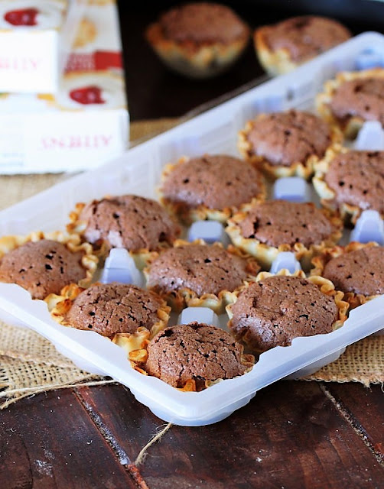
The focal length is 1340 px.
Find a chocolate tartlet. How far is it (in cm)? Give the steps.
Pixel: (285, 310)
Opposite edges: (229, 322), (345, 302)
Apparent size = √((345 − 229)² + (322 − 302)²) = 118 px
True size ≈ 4.5 cm
Depth = focal length × true size ÷ apparent size = 1340 × 4.5 ÷ 118 = 51.1 cm
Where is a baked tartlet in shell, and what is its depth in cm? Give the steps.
Pixel: (118, 339)
Opposite edges: (45, 299), (149, 339)
Apparent size = √((149 − 45)² + (339 − 299)²) = 111 px
True size ≈ 4.3 cm
Depth = focal length × true size ÷ apparent size = 1340 × 4.3 ÷ 111 = 51.9 cm
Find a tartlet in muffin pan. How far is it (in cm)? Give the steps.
Pixel: (112, 313)
Opposite edges: (45, 299), (166, 324)
Apparent size = √((166 − 45)² + (324 − 299)²) = 124 px
True size ≈ 4.8 cm
Depth = focal length × true size ÷ apparent size = 1340 × 4.8 ÷ 124 = 51.9 cm
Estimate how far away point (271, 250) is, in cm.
56.2
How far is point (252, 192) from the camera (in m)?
0.60
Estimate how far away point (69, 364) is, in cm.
53.3
